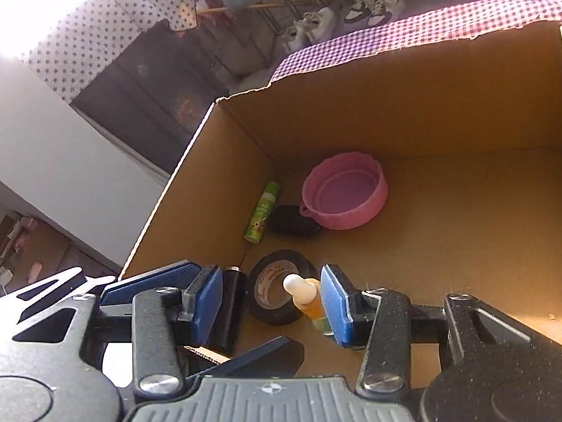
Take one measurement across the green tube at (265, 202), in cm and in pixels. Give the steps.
True size ≈ 6.5 cm
Opposite edges: (250, 242), (274, 181)
Size in the image = sqrt((274 - 250)^2 + (242 - 181)^2) = 66 px
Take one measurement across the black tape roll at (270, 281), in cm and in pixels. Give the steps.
True size ≈ 6.3 cm
Opposite edges: (263, 322), (291, 250)
Size in the image = sqrt((291 - 263)^2 + (322 - 250)^2) = 77 px
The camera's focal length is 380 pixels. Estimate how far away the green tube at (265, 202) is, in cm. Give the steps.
Depth = focal length * true size / size in the image = 380 * 6.5 / 66 = 37.4 cm
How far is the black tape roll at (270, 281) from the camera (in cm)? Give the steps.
Depth = focal length * true size / size in the image = 380 * 6.3 / 77 = 31.1 cm
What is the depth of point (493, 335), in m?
0.071
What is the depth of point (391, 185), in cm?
30.0
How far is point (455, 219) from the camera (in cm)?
24.9
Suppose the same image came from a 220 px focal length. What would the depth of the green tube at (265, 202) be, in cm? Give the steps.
Depth = focal length * true size / size in the image = 220 * 6.5 / 66 = 21.7 cm
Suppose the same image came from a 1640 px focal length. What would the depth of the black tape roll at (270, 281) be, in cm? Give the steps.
Depth = focal length * true size / size in the image = 1640 * 6.3 / 77 = 134.2 cm
